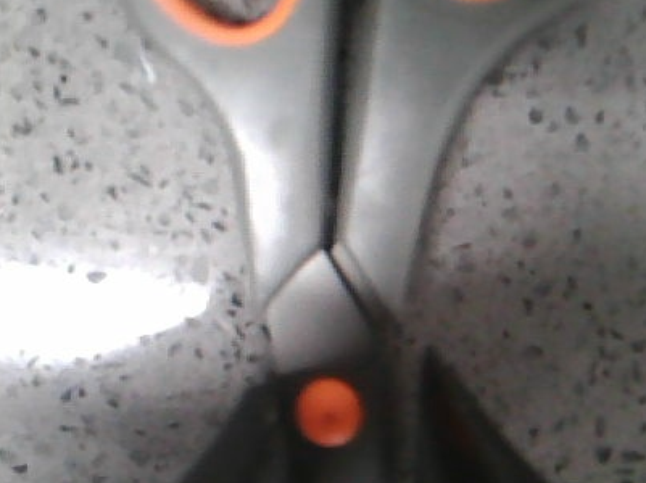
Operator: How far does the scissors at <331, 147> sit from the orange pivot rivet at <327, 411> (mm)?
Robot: 37 millimetres
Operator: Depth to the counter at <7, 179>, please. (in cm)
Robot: 12.1 centimetres
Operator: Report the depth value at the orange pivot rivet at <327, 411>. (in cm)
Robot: 11.2 centimetres
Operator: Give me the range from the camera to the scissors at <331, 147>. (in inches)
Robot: 4.3 inches
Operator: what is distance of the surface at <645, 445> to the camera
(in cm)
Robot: 12.7 centimetres
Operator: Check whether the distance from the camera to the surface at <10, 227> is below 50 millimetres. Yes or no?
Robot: No
